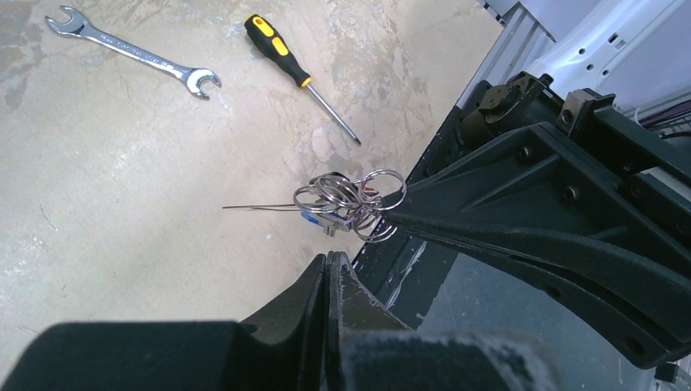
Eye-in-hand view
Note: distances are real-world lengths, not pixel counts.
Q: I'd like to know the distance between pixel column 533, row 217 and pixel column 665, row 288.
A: My estimate is 48mm.
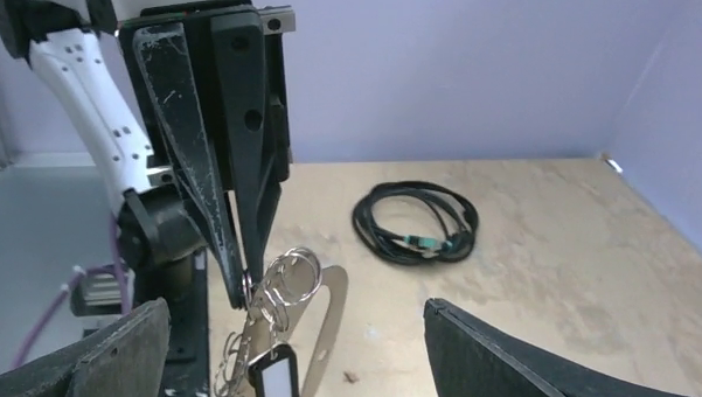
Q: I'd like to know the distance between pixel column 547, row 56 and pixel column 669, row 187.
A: My estimate is 290mm.
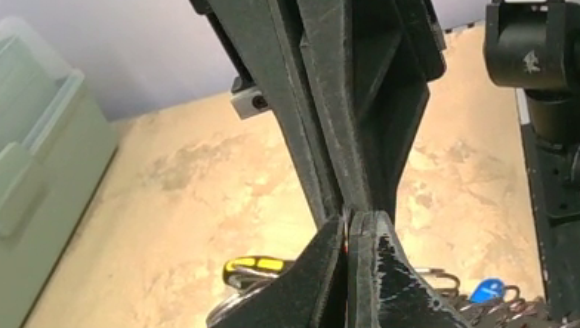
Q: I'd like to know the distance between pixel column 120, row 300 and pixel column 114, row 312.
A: My estimate is 13mm.
